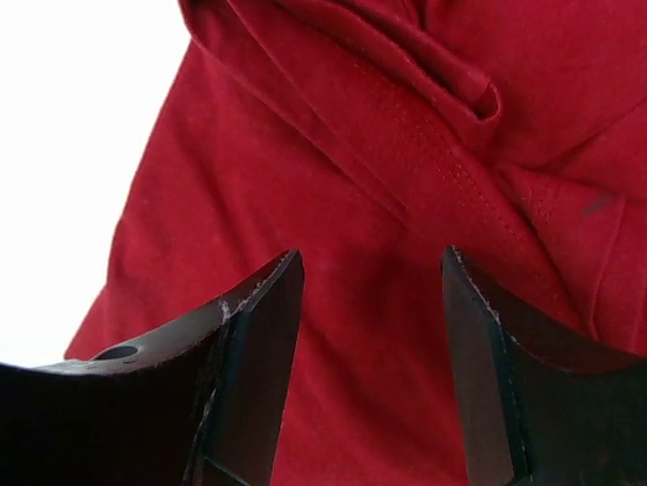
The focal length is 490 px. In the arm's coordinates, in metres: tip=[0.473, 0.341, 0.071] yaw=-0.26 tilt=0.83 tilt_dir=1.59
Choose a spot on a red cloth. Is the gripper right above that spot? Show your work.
Red cloth: pixel (533, 82)
Spot straight below the gripper: (394, 244)
Gap right in the image ≈ 0.047 m
Gap up in the image ≈ 0.053 m
Image right, in the arm's axes = (cos(yaw), sin(yaw)) = (cos(-0.26), sin(-0.26)) = (0.966, -0.257)
Image up, in the arm's axes = (-sin(yaw), cos(yaw)) = (0.257, 0.966)
Move = gap right · image right + gap up · image up = 0.047 · (0.966, -0.257) + 0.053 · (0.257, 0.966) = (0.059, 0.039) m
New position = tip + move = (0.473, 0.341) + (0.059, 0.039) = (0.532, 0.380) m
Length of the move = √(0.059² + 0.039²) = 0.071 m
Lined up (within 0.02 m)? 0.071 ≥ 0.02, so no
